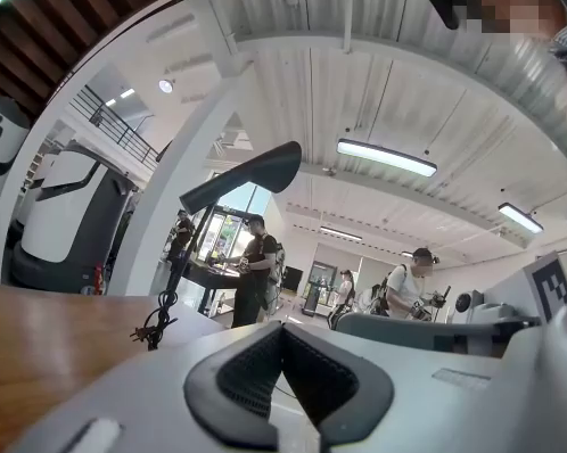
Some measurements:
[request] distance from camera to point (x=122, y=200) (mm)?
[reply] I'd say 1092 mm.
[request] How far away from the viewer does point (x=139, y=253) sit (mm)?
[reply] I'd say 947 mm.
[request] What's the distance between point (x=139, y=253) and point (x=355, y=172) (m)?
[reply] Estimated: 3.025 m.
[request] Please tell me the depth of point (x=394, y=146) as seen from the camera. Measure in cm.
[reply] 191.9 cm from the camera.
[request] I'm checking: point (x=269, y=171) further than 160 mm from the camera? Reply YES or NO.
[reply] YES
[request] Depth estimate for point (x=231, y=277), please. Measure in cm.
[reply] 178.4 cm or so.
